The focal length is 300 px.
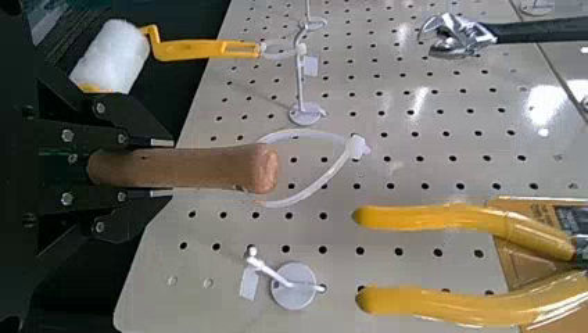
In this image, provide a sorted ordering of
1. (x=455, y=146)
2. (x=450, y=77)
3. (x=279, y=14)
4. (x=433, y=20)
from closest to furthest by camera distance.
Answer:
(x=433, y=20) < (x=455, y=146) < (x=450, y=77) < (x=279, y=14)

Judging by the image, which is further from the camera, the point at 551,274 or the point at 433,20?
the point at 433,20

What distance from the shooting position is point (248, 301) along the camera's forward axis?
0.718 ft

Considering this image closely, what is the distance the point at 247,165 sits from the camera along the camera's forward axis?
3.98 inches

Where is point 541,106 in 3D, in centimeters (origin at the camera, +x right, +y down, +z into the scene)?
(24.3, -6.2, 29.4)

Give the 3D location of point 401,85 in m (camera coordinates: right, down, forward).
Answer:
(0.117, -0.092, 0.329)

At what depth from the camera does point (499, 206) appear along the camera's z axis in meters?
0.16

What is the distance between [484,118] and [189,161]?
0.29 meters

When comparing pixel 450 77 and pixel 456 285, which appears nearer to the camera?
pixel 456 285

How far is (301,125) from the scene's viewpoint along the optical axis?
1.017ft

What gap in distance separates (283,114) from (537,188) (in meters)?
0.24

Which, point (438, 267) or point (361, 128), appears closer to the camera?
point (438, 267)

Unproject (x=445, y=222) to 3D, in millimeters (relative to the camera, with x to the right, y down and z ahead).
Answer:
(73, 27, 146)

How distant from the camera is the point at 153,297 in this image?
0.23 metres

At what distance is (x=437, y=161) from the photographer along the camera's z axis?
27.0cm

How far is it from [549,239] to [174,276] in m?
0.24

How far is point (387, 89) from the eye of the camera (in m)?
0.33

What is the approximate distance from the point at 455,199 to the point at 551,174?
0.09 meters

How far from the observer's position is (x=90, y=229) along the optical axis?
0.10 metres

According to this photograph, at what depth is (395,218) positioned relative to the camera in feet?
0.48

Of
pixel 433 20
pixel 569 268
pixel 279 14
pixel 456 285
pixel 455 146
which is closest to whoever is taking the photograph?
pixel 569 268

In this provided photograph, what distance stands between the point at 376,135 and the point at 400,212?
0.521 ft

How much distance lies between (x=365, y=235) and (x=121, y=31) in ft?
0.91
